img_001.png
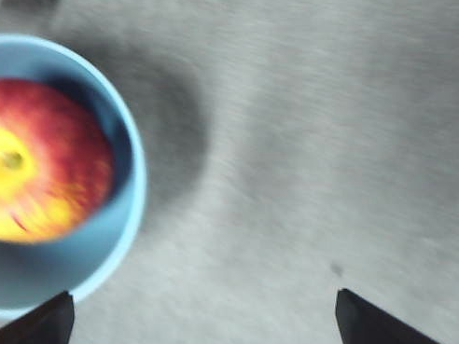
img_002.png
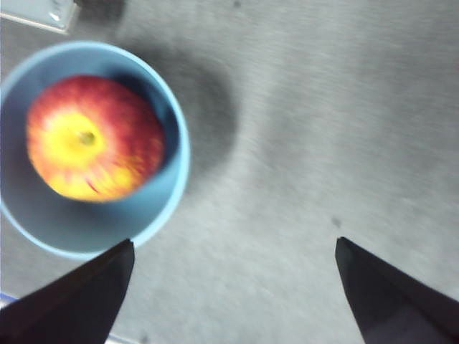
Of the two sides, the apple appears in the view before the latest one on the left.
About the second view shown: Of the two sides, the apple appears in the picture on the left.
